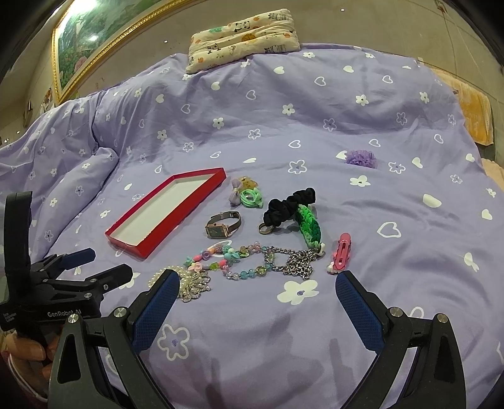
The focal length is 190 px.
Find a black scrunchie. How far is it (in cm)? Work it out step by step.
Location: (279, 212)
Edges: (263, 221), (312, 188)
Apparent size = sqrt((312 - 263)^2 + (221 - 188)^2) = 59 px
True size: about 8.8 cm
Distance = focal length * true size / apparent size = 190 * 8.8 / 59 = 28.3 cm
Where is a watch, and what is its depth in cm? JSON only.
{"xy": [216, 230], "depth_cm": 30.1}
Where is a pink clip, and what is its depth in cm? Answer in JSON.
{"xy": [342, 256], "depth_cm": 20.8}
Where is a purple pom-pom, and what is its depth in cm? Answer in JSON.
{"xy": [361, 158], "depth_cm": 36.5}
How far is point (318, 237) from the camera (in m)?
0.230
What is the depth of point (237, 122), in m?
0.615
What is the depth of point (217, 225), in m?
0.299
